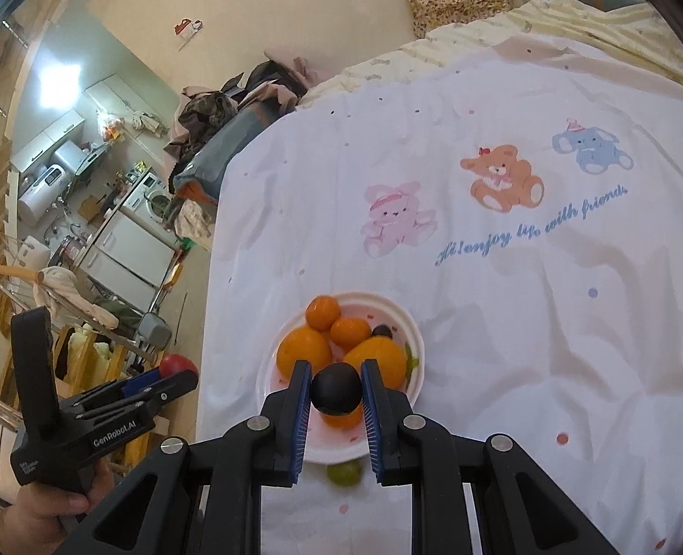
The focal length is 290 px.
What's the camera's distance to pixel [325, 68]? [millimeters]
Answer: about 1199 mm
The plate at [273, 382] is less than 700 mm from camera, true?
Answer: yep
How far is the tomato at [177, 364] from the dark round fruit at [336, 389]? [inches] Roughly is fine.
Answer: about 7 in
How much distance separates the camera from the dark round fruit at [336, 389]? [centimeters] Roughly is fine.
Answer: about 11 cm
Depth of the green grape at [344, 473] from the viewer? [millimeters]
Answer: about 215 mm
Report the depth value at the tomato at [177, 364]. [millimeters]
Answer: about 208 mm
